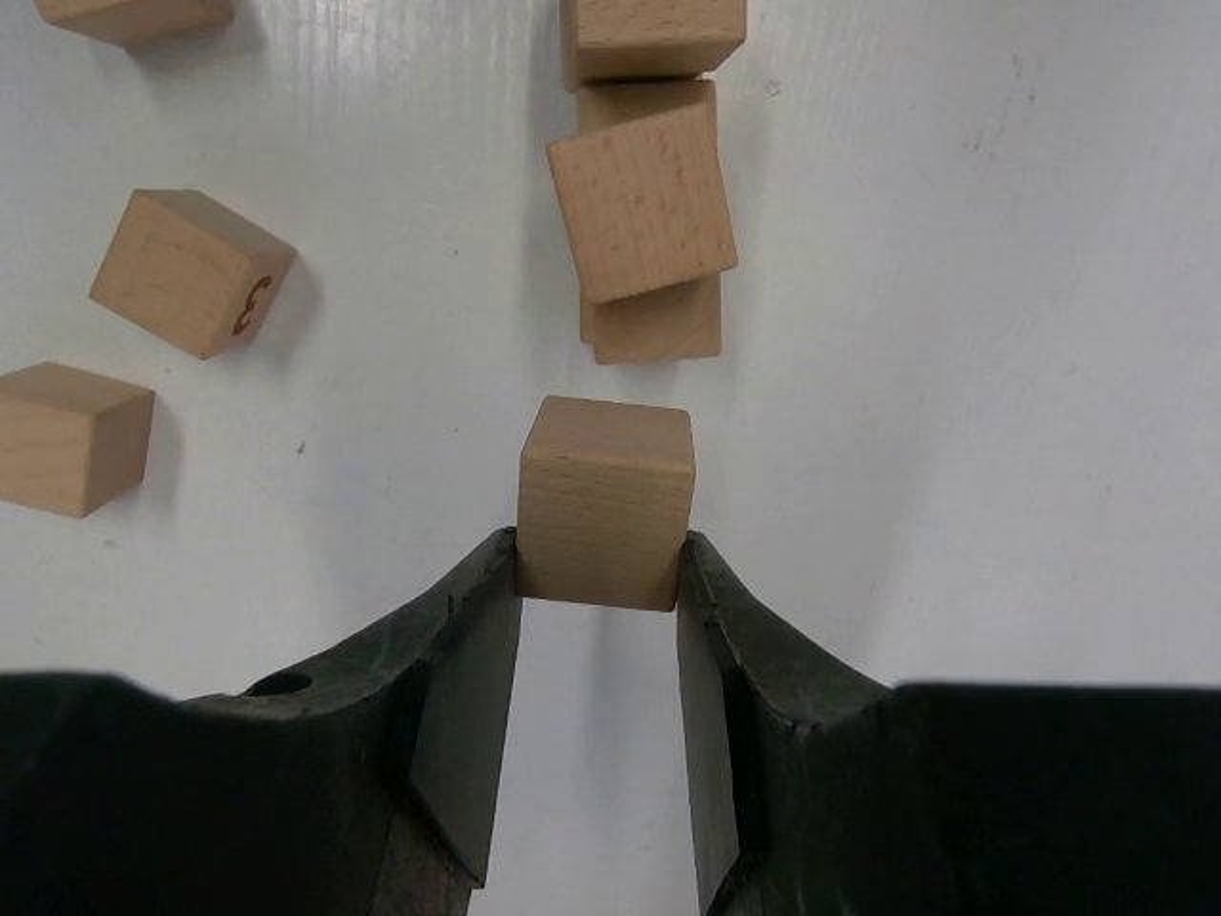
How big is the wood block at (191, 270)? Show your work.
True span ≈ 3.7 cm
Edge pixels: (158, 334), (224, 207)
Span in the image = sqrt((224 - 158)^2 + (334 - 207)^2) = 143 px
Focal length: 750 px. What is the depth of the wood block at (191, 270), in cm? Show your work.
Depth = focal length * true span / span in the image = 750 * 3.7 / 143 = 19.4 cm
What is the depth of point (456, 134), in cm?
19.7
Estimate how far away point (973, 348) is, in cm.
22.5
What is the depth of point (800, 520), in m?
0.241
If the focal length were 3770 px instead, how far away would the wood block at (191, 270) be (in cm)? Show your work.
Depth = focal length * true span / span in the image = 3770 * 3.7 / 143 = 97.5 cm
